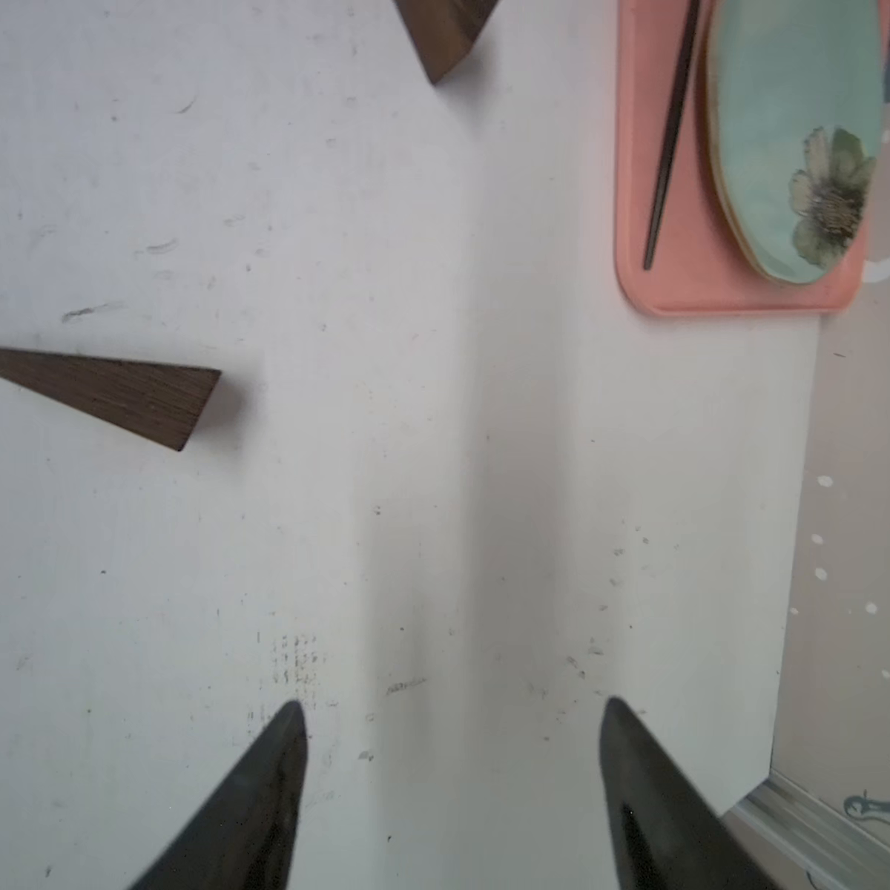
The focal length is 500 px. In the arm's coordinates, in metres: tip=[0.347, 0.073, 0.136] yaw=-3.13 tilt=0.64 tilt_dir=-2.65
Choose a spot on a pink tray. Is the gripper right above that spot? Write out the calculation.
Pink tray: at (699, 279)
Going straight down, the gripper lands at: (284, 524)
Error right in the picture ~ 0.246 m
Error up in the picture ~ 0.103 m
Picture right, in the arm's axes = (cos(yaw), sin(yaw)) = (cos(-3.13), sin(-3.13)) = (-1.000, -0.012)
Picture up, in the arm's axes = (-sin(yaw), cos(yaw)) = (0.012, -1.000)
Move = error right * picture right + error up * picture up = 0.246 * (-1.000, -0.012) + 0.103 * (0.012, -1.000) = (-0.245, -0.106) m
Goal = tip + move = (0.347, 0.073) + (-0.245, -0.106) = (0.102, -0.033) m
Length of the move = sqrt((-0.245)**2 + (-0.106)**2) = 0.267 m
Lined up (within 0.02 m)? 0.267 >= 0.02, so no
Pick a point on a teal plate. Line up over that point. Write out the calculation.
Teal plate: at (793, 53)
Going straight down, the gripper lands at: (284, 524)
Error right in the picture ~ 0.314 m
Error up in the picture ~ 0.232 m
Picture right, in the arm's axes = (cos(yaw), sin(yaw)) = (cos(-3.13), sin(-3.13)) = (-1.000, -0.012)
Picture up, in the arm's axes = (-sin(yaw), cos(yaw)) = (0.012, -1.000)
Move = error right * picture right + error up * picture up = 0.314 * (-1.000, -0.012) + 0.232 * (0.012, -1.000) = (-0.311, -0.236) m
Goal = tip + move = (0.347, 0.073) + (-0.311, -0.236) = (0.036, -0.163) m
Length of the move = sqrt((-0.311)**2 + (-0.236)**2) = 0.390 m
Already lined up (within 0.02 m)? 0.390 >= 0.02, so no
